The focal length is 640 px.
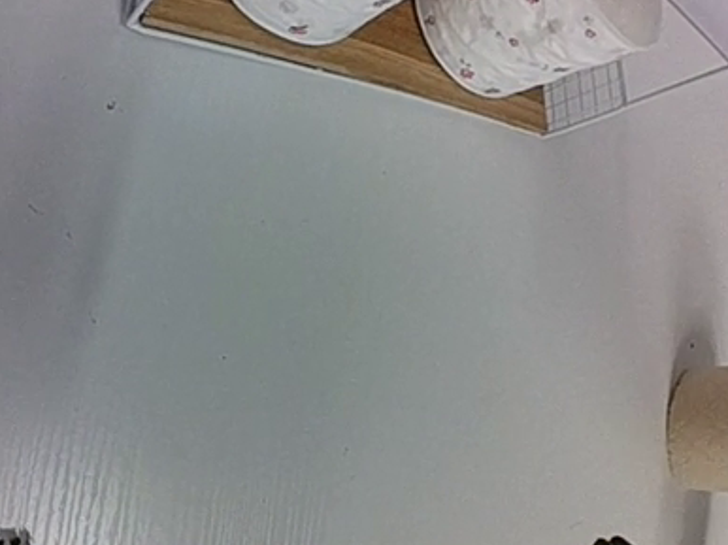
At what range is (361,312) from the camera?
13.58 inches

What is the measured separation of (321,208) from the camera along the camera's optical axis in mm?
338

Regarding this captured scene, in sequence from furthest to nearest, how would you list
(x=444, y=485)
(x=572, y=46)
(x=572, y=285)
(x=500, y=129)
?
1. (x=572, y=285)
2. (x=500, y=129)
3. (x=444, y=485)
4. (x=572, y=46)

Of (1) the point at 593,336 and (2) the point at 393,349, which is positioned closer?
(2) the point at 393,349

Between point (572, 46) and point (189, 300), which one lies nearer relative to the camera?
point (189, 300)

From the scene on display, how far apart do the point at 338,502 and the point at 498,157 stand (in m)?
0.245

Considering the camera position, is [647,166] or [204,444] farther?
[647,166]

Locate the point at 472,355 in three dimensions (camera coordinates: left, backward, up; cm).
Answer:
(-6.7, -39.1, -5.1)

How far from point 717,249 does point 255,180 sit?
537 millimetres

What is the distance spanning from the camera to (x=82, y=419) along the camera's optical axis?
25.4 cm

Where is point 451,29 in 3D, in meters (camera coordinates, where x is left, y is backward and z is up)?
(-0.053, -0.358, 0.143)

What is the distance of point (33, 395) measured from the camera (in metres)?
0.243

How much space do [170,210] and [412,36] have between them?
0.186 metres

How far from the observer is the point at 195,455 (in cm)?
28.3

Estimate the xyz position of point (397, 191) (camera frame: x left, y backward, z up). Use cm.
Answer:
(-1.9, -36.8, 4.7)

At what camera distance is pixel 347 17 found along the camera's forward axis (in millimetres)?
298

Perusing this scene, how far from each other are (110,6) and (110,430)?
0.663 ft

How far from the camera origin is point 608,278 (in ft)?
1.598

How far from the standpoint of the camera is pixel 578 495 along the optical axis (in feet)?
1.454

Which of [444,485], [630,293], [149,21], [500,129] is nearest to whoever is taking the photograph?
[149,21]

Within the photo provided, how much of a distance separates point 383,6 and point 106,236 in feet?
0.554

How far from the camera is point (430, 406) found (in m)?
0.367

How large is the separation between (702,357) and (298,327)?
0.456 meters
